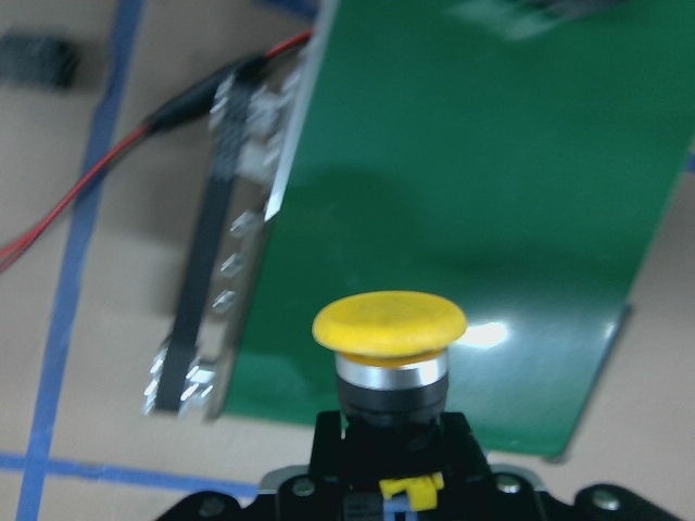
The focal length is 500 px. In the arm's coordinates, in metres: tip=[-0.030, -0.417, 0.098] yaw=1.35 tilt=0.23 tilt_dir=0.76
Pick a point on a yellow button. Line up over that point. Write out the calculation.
Yellow button: at (390, 327)
Spot straight below the gripper: (364, 389)
Offset right in the picture ≈ -0.005 m, ignoring height (the point only appears right of the landing spot because of the viewpoint)
Offset up in the picture ≈ 0.047 m
Picture right, in the arm's axes = (cos(yaw), sin(yaw)) = (cos(1.35), sin(1.35)) = (0.219, 0.976)
Picture up, in the arm's axes = (-sin(yaw), cos(yaw)) = (-0.976, 0.219)
Move = offset right × picture right + offset up × picture up = -0.005 × (0.219, 0.976) + 0.047 × (-0.976, 0.219) = (-0.047, 0.005) m
New position = tip + move = (-0.030, -0.417) + (-0.047, 0.005) = (-0.077, -0.412) m
Length of the move = √((-0.047)² + 0.005²) = 0.047 m
Lined up to begin with (within 0.02 m)? 0.047 ≥ 0.02, so no
